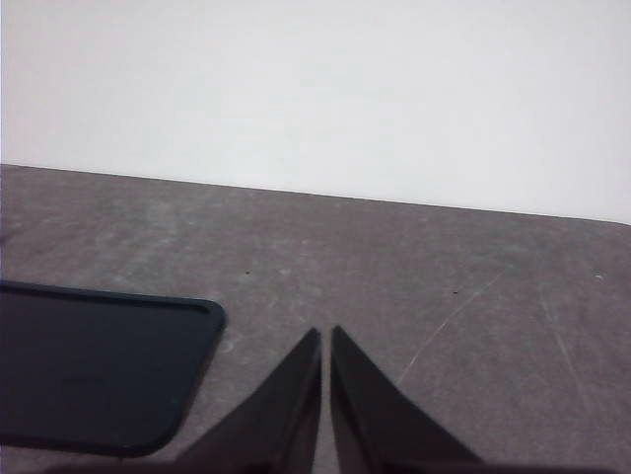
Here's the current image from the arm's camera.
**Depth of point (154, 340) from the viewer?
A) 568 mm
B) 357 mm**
B)

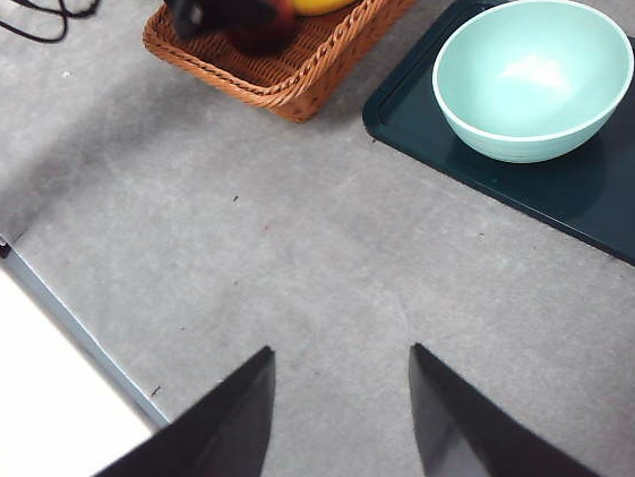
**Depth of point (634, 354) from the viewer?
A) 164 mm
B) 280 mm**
B)

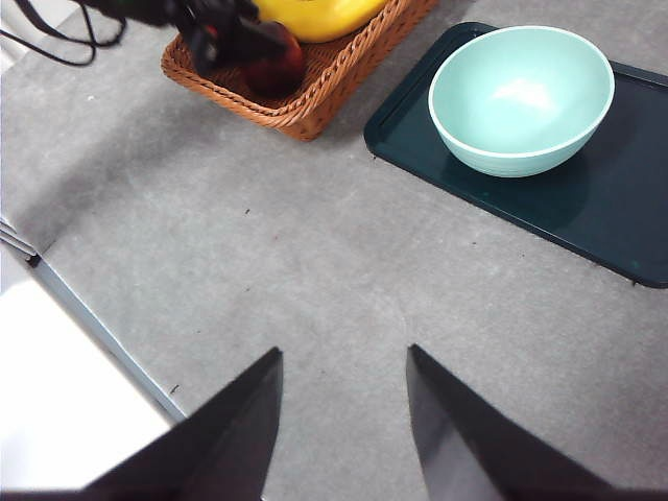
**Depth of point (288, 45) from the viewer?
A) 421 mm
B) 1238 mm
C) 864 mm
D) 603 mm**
A)

